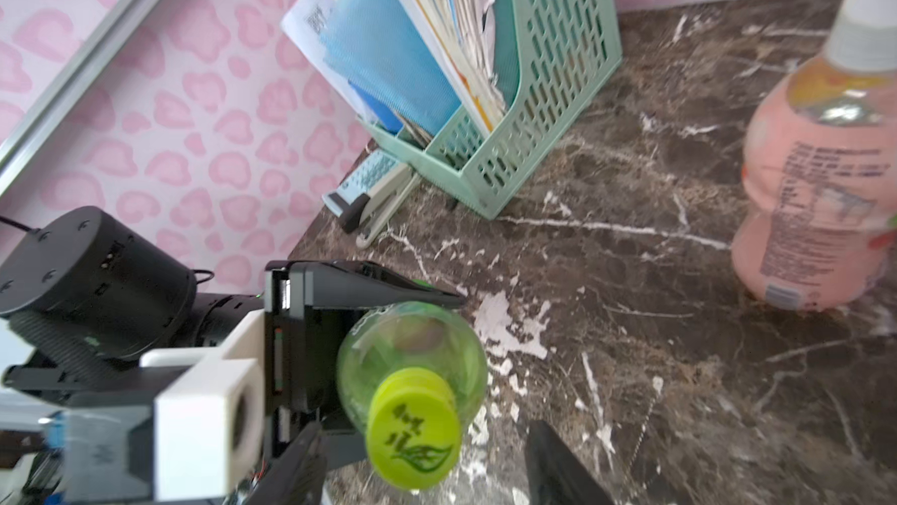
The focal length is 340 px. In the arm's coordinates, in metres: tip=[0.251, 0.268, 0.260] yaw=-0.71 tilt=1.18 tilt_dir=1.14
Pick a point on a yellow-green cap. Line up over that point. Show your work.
Yellow-green cap: pixel (415, 439)
Going straight down, the gripper lands at: (436, 444)
Offset right in the picture ≈ -0.006 m
Offset up in the picture ≈ 0.000 m
Picture right, in the arm's axes = (cos(yaw), sin(yaw)) = (cos(-0.71), sin(-0.71)) = (0.758, -0.652)
Picture up, in the arm's axes = (-sin(yaw), cos(yaw)) = (0.652, 0.758)
Move = offset right × picture right + offset up × picture up = -0.006 × (0.758, -0.652) + 0.000 × (0.652, 0.758) = (-0.005, 0.004) m
New position = tip + move = (0.251, 0.268) + (-0.005, 0.004) = (0.246, 0.272) m
Length of the move = √((-0.005)² + 0.004²) = 0.006 m
Lined up before moving (within 0.02 m)? 0.006 < 0.02, so yes
